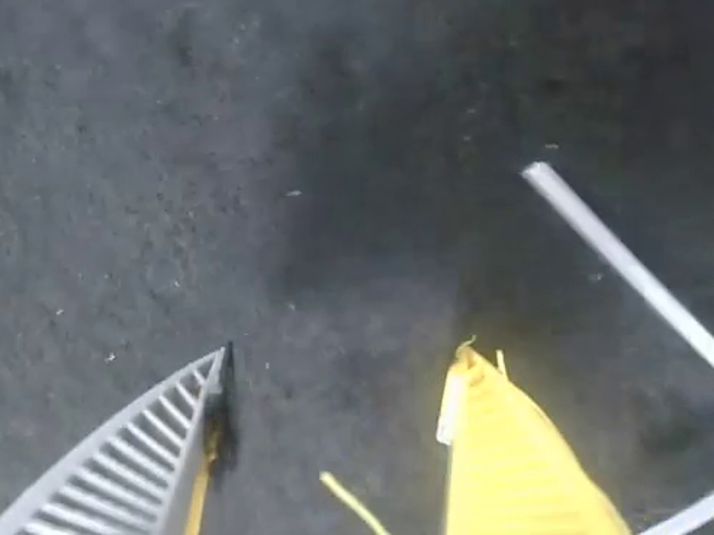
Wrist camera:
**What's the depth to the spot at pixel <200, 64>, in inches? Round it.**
about 5in

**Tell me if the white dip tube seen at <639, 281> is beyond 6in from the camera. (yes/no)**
no

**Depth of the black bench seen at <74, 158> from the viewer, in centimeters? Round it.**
about 14cm

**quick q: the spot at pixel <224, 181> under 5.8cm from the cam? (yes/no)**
no

